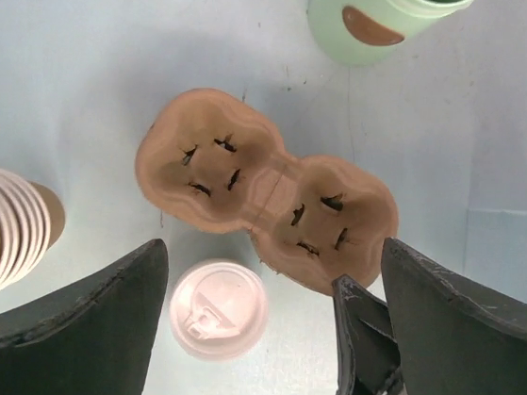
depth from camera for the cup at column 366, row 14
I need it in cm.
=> Approximately 32.5 centimetres
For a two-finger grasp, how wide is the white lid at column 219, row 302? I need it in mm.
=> Approximately 91 millimetres
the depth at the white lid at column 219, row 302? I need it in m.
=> Approximately 0.388 metres
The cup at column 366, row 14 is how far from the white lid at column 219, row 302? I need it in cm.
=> Approximately 28.5 centimetres
